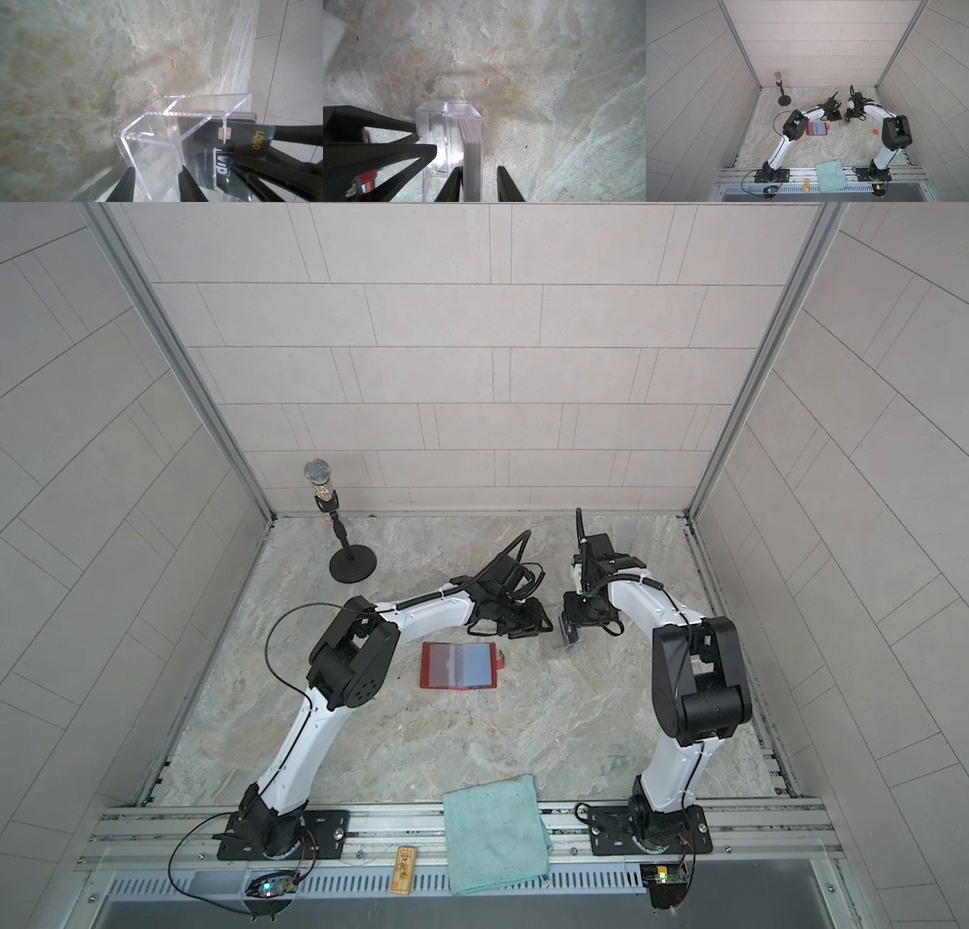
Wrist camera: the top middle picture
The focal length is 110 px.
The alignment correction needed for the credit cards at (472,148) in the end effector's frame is 0 centimetres left and 3 centimetres up.
